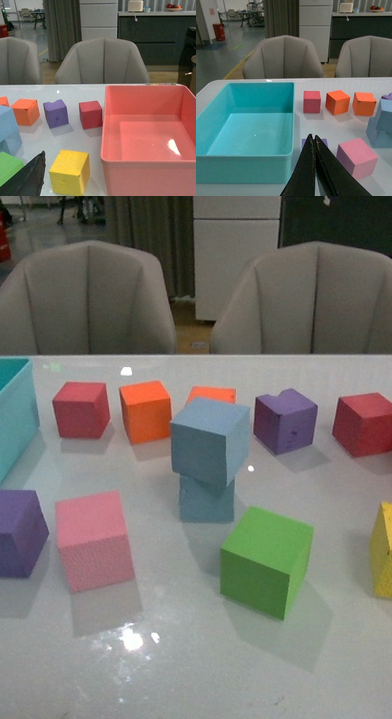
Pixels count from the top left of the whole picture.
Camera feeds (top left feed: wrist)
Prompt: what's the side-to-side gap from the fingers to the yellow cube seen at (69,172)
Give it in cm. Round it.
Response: Looks like 7 cm to the left.

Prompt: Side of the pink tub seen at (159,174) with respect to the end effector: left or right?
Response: The answer is right.

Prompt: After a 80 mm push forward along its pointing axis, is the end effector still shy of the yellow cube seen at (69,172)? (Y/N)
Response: Y

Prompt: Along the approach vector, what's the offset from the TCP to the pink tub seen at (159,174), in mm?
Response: Around 157 mm forward.

